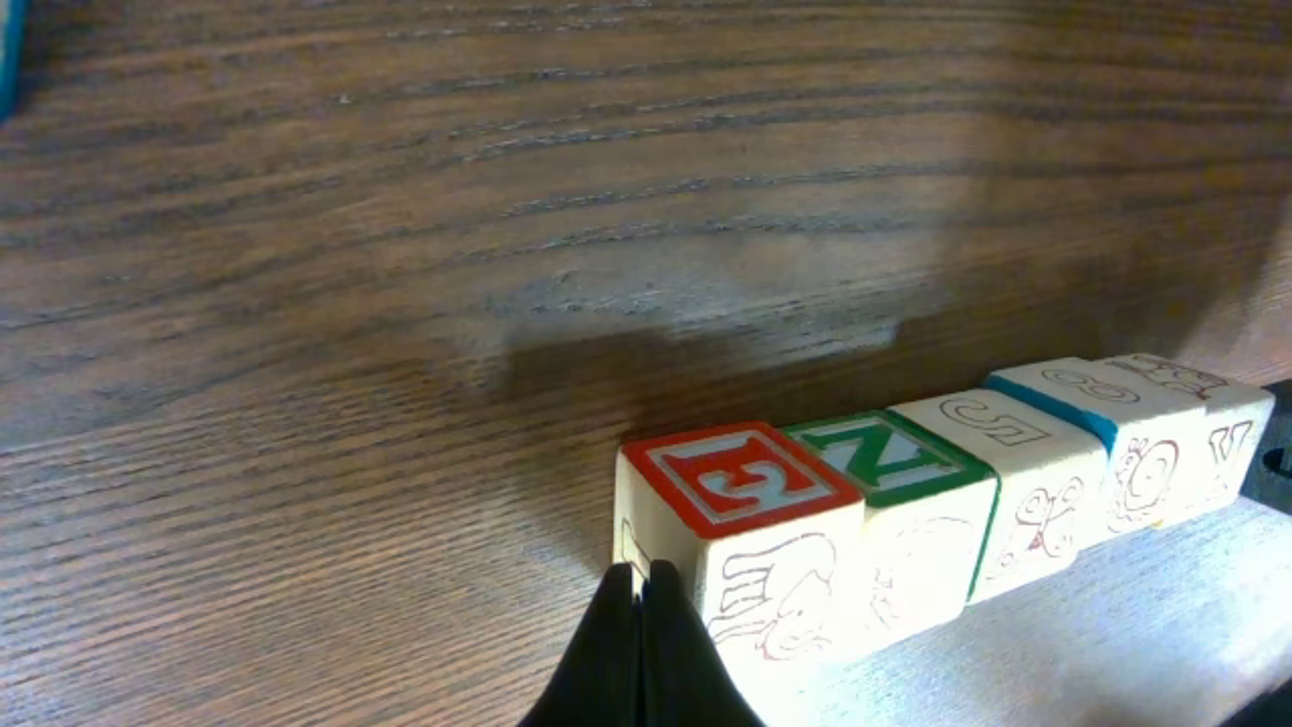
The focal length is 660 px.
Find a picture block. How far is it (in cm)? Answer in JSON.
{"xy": [1046, 457], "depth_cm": 12.1}
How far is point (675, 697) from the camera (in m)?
0.061
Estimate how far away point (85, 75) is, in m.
0.067
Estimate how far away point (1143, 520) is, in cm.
14.3
